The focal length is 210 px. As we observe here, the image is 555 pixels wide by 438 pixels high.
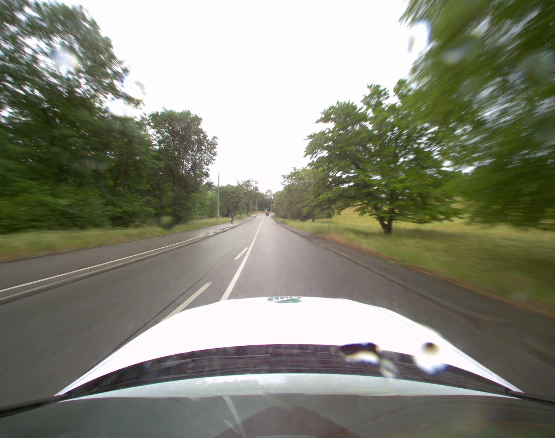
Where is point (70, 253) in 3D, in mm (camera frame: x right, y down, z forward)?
(-7939, 1312, 7825)

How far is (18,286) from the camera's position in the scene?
4572 millimetres

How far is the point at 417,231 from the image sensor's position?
19431 millimetres

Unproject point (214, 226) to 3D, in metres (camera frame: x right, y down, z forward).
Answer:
(-9.18, 1.15, 28.28)

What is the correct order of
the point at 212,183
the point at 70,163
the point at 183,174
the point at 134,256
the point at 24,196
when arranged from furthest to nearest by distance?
the point at 212,183, the point at 183,174, the point at 70,163, the point at 24,196, the point at 134,256

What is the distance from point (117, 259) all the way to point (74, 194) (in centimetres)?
923

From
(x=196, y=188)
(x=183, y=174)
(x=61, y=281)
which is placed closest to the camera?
(x=61, y=281)

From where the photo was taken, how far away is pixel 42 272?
545 cm

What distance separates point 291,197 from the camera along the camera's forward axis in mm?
47110

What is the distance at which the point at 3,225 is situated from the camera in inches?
387

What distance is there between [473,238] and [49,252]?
71.0 ft

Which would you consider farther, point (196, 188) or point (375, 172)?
point (196, 188)

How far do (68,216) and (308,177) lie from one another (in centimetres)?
3701

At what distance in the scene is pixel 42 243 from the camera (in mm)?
7530

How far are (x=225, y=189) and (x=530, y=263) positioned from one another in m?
60.1

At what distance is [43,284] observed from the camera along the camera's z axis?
474 centimetres

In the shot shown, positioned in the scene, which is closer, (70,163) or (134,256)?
(134,256)

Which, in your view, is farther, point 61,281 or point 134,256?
point 134,256

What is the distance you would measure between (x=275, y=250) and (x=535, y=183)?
811cm

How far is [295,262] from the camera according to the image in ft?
23.6

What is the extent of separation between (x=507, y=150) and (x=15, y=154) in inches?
810

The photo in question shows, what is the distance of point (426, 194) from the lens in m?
13.3

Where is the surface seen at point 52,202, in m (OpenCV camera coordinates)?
(-12.63, -0.85, 11.47)
